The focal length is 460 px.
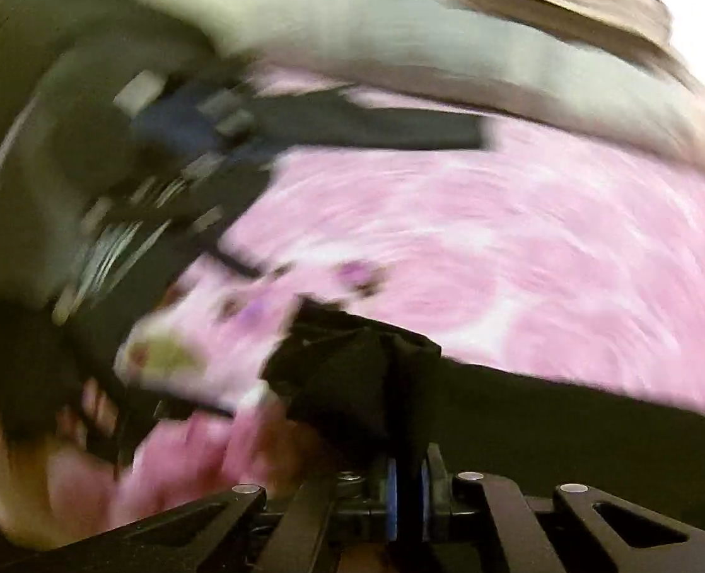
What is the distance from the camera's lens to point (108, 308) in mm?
321

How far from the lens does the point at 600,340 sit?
12.45 inches

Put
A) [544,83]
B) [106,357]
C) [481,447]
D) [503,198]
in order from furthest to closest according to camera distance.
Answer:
[544,83]
[503,198]
[106,357]
[481,447]

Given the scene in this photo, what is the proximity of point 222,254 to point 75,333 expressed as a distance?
0.140 m

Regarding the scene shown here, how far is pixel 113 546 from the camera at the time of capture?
62mm

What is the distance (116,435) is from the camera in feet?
0.820

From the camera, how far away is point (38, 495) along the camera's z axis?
215 mm

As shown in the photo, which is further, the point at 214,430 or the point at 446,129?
the point at 446,129

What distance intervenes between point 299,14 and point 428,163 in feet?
1.170

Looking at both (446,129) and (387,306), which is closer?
(387,306)

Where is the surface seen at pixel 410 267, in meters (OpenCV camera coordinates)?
(0.047, -0.016, 0.380)

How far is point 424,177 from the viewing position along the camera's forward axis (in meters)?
0.499

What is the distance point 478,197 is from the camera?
1.543 feet

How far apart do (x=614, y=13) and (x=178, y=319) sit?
0.826m

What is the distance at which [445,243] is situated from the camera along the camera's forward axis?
40.6 centimetres

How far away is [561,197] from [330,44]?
41.9 cm

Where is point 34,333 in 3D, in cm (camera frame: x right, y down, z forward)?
(-22.6, 2.5, 27.7)

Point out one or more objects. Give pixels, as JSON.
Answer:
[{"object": "garment", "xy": [629, 440]}]
